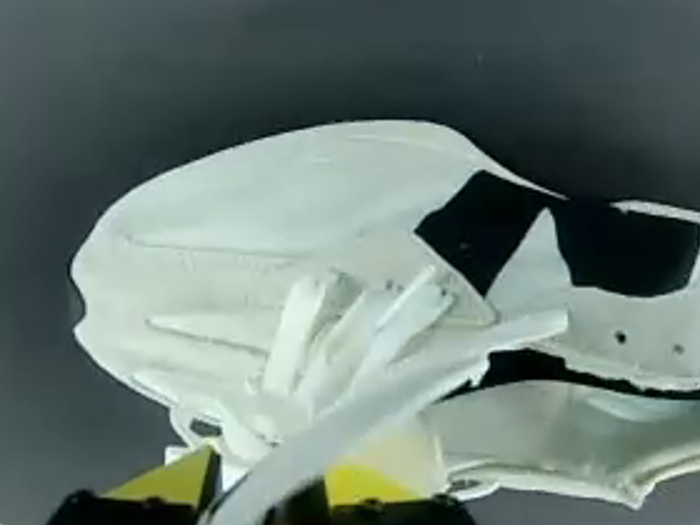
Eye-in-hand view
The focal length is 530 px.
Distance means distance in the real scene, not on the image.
The distance from pixel x=88, y=468 to pixel x=466, y=133 is 23.8 centimetres.
The distance separating pixel x=528, y=248 and pixel x=41, y=108 is roughly 19.1 centimetres.
From where the picture was taken, pixel x=41, y=108 is about 18.4 centimetres away.
The distance from the camera to pixel x=351, y=83 is 19.1 centimetres.
